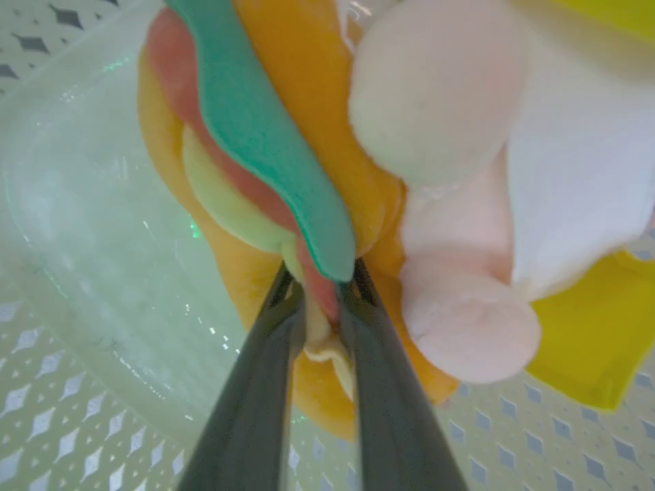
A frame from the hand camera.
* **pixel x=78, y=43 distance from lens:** 105 millimeters
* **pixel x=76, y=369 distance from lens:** 132 millimeters
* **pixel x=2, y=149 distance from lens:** 112 millimeters
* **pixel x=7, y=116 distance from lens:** 108 millimeters
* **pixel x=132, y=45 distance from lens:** 110 millimeters
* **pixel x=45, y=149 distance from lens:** 119 millimeters
